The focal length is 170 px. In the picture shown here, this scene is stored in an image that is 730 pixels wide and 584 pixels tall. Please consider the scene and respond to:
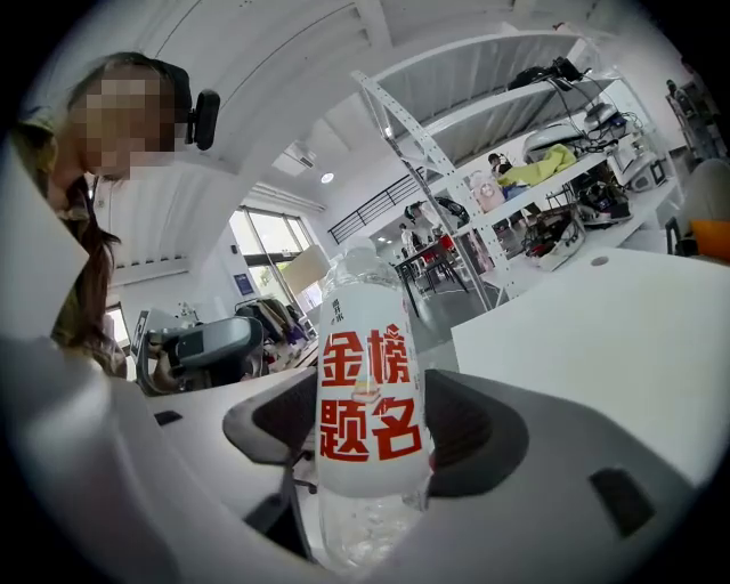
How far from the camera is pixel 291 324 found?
10.315ft

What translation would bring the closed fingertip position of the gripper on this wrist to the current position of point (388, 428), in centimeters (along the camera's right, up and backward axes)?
(1.5, -0.9, 4.6)

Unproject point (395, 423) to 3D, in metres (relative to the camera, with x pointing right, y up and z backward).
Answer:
(0.011, -0.061, -0.062)

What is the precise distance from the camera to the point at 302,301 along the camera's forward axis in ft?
11.792

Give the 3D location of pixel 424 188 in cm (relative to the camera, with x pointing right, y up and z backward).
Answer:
(38.7, 66.2, -108.5)

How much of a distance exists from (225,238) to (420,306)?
4.121 metres

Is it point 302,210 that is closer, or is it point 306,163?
point 306,163

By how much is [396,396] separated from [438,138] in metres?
0.885

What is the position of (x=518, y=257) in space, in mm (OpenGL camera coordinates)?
(1011, 176, -946)

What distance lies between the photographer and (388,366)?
75 mm

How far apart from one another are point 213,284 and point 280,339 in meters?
1.528

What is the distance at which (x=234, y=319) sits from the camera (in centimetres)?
12.0

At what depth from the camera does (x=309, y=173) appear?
18.192 feet

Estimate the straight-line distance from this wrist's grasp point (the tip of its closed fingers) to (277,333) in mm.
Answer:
2992

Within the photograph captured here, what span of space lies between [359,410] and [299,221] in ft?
24.833

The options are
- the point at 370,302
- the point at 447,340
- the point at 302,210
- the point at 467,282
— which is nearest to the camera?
the point at 370,302

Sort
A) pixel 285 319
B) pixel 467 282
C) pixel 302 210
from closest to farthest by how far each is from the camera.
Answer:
pixel 467 282, pixel 285 319, pixel 302 210

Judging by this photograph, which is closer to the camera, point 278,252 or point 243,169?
point 243,169

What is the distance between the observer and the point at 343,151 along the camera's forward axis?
553.4cm

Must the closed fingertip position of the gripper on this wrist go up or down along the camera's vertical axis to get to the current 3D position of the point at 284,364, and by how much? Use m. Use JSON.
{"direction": "down", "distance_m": 1.252}

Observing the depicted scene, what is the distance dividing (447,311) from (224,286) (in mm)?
3585

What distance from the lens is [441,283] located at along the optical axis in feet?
10.189

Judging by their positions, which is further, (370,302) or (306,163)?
(306,163)

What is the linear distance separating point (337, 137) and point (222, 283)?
18.429ft

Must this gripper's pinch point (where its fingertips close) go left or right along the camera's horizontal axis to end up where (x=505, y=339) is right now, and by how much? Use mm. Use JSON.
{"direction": "right", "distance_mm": 328}

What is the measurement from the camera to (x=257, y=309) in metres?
2.605

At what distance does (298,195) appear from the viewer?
5.681 metres
